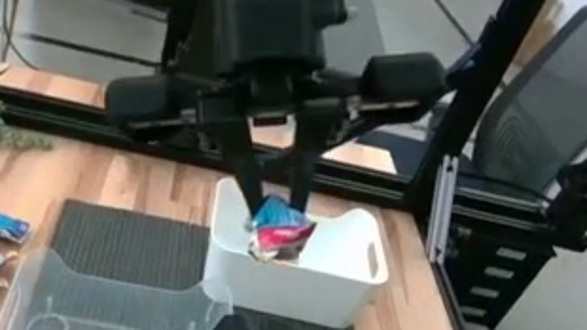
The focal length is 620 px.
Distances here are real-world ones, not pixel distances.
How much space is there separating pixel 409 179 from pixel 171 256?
38.5 cm

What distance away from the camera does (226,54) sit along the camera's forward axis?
0.313 meters

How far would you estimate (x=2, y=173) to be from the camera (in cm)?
63.7

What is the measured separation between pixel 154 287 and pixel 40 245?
0.122 m

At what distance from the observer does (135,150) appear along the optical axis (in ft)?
2.452

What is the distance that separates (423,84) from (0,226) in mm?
428

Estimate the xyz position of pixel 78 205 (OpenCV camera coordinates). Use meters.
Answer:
(-0.233, 0.043, 0.639)

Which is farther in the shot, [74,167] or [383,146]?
[383,146]

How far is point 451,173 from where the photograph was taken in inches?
33.41

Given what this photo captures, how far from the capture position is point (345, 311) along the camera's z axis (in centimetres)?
63.4

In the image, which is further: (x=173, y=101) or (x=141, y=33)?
(x=141, y=33)

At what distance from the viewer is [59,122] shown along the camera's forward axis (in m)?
0.738

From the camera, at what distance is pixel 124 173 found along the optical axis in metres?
0.703

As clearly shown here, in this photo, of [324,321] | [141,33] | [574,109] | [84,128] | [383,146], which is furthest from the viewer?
[141,33]

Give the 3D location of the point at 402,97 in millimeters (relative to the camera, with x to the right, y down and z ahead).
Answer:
(58, -36, 356)

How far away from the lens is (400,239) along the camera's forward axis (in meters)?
0.784

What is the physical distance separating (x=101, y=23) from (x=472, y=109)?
218.0 cm

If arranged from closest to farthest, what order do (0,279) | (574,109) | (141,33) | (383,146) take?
(0,279)
(383,146)
(574,109)
(141,33)

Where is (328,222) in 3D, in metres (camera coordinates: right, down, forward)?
(0.038, 0.068, 0.720)

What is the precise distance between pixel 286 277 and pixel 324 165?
26.6 centimetres

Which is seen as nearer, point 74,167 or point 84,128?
point 74,167

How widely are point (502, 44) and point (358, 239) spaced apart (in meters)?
0.280

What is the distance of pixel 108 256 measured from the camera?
0.598 m
